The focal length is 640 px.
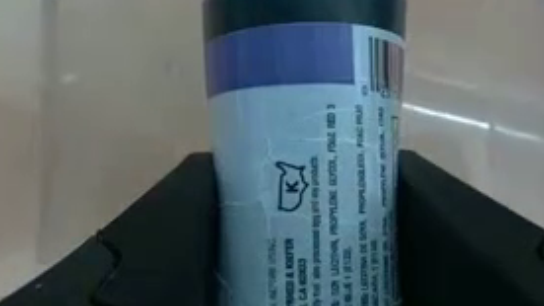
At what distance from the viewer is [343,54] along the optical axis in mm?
90

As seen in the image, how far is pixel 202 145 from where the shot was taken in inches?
7.20

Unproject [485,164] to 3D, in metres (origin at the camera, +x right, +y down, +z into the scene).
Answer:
(0.060, 0.003, 0.184)

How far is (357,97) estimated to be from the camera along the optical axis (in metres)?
0.091

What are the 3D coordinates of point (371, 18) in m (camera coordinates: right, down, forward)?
(0.014, -0.020, 0.093)

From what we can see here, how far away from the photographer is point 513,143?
0.184 m

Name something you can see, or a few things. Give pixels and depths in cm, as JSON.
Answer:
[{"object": "dark purple squeeze bottle", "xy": [302, 103], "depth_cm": 8.9}]

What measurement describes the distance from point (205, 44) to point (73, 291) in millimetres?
49

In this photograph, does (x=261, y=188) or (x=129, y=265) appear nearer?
(x=129, y=265)

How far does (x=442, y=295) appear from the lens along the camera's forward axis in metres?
0.085

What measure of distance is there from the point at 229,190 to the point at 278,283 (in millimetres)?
15

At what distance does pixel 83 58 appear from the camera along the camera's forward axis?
180mm

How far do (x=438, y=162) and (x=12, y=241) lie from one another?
0.122 meters

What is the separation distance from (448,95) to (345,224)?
4.10 inches

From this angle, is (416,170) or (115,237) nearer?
(115,237)

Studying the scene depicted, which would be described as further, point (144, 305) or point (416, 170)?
point (416, 170)

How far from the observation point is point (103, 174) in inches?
7.19

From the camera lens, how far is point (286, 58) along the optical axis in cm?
9.0
